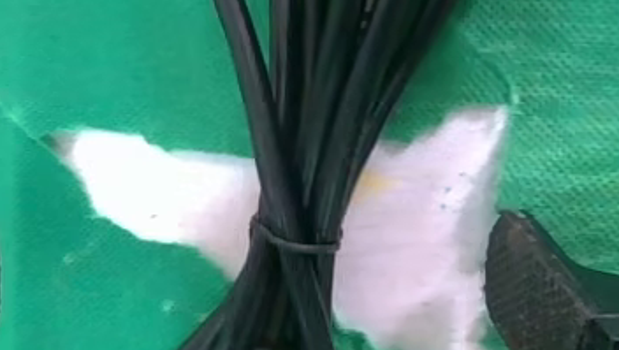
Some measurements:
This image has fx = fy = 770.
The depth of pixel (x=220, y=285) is 0.196 metres.
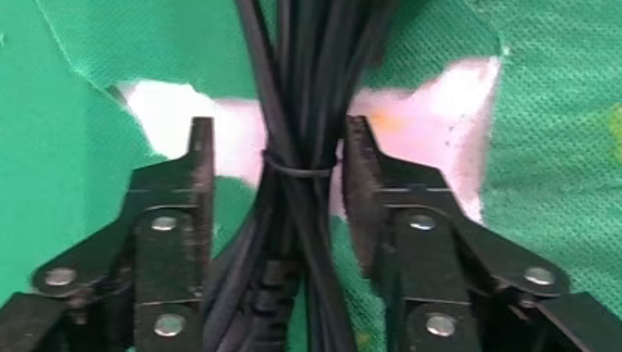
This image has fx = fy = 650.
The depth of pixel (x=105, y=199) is 0.211 metres.
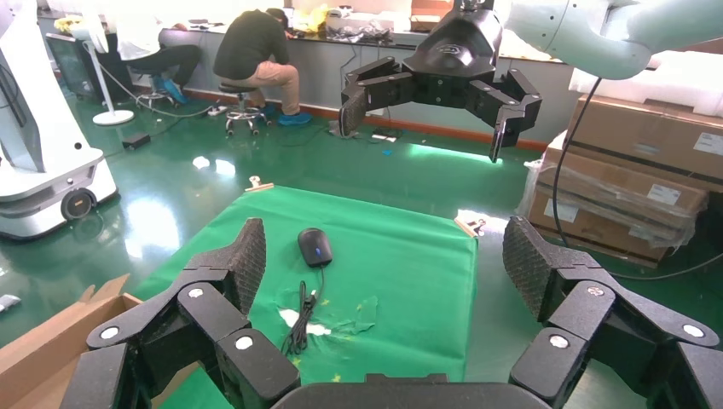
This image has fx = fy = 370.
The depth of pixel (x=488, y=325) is 1.590 metres.
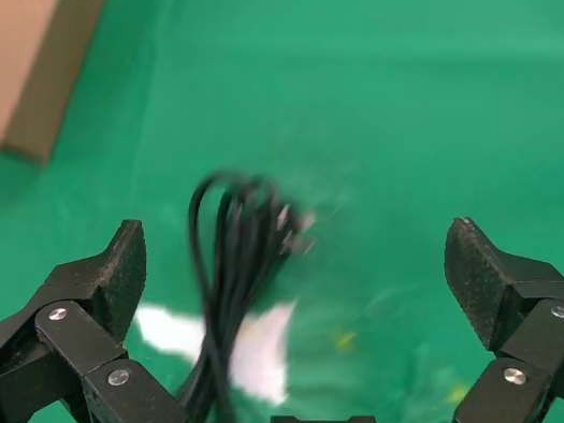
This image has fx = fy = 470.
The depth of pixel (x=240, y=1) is 0.334 metres.
